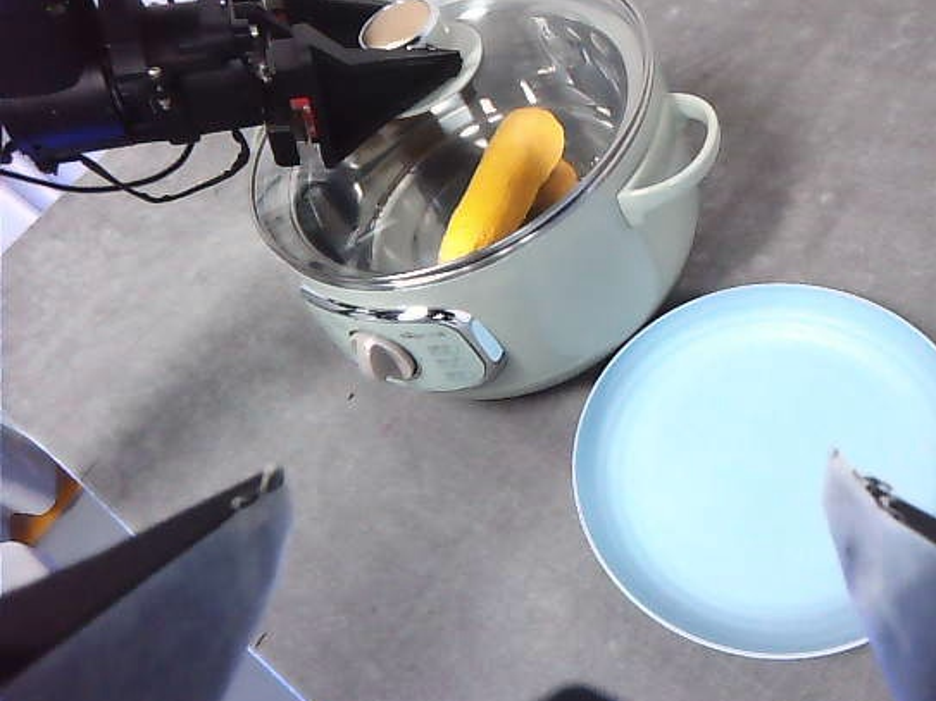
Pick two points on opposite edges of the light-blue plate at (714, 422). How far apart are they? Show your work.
Real size ~ 19.7 cm
Edges: (632, 601), (915, 328)
Size in pixels = sqrt((915 - 632)**2 + (601 - 328)**2) = 393 px
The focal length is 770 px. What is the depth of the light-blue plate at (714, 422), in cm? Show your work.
Distance = focal length * real size / size in pixels = 770 * 19.7 / 393 = 38.6 cm
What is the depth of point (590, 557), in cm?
41.2
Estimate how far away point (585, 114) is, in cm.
49.6
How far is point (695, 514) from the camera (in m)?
0.400
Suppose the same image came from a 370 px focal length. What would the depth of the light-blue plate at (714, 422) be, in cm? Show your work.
Distance = focal length * real size / size in pixels = 370 * 19.7 / 393 = 18.5 cm
